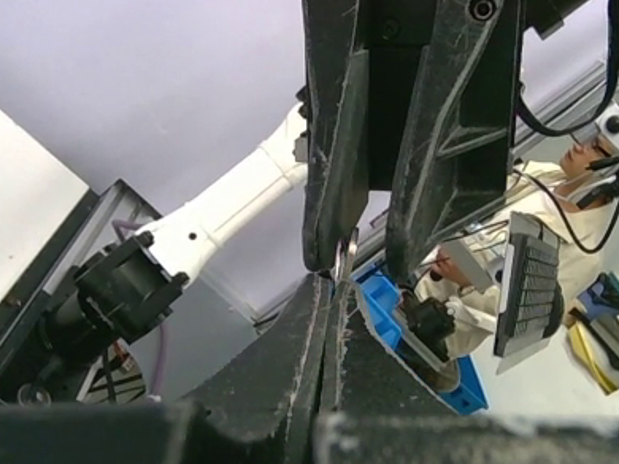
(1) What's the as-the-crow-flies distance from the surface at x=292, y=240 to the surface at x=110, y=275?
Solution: I'd say 0.39 m.
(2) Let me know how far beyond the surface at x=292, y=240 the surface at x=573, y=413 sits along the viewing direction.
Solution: It's 1.59 m deeper.
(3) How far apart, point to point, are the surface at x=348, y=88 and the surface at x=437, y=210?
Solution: Around 0.04 m.
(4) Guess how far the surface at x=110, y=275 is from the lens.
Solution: It's roughly 0.55 m from the lens.
